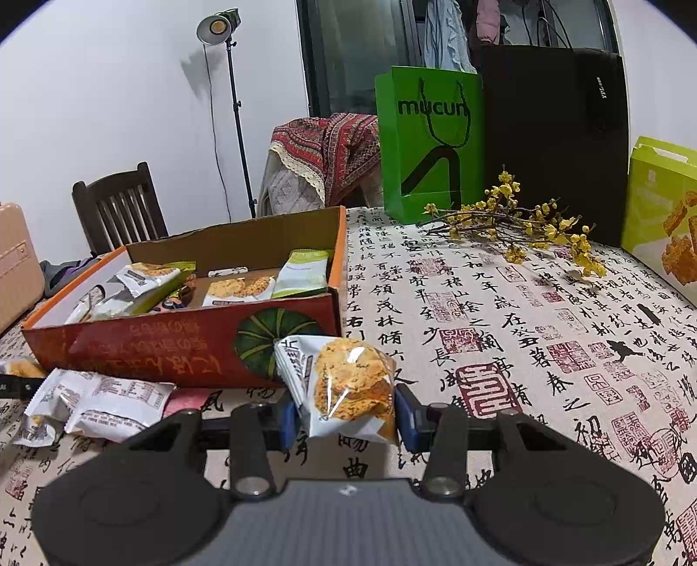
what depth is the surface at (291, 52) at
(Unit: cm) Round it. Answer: 140 cm.
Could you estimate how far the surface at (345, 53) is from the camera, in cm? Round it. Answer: 151 cm.
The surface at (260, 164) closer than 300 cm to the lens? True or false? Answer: True.
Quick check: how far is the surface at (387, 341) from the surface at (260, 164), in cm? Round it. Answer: 170 cm.
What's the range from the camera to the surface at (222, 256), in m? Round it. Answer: 0.40 m.
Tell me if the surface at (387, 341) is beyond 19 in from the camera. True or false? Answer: False.
